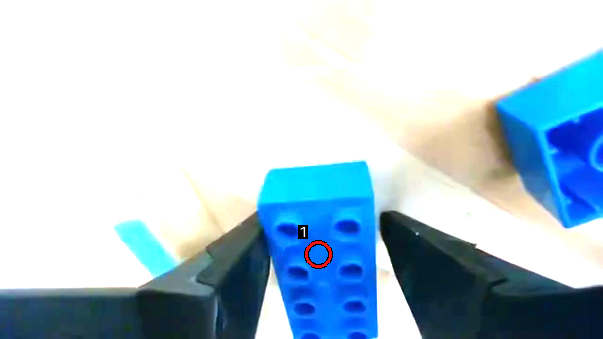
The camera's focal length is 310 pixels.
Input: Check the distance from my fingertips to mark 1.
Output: 0.022 m away.
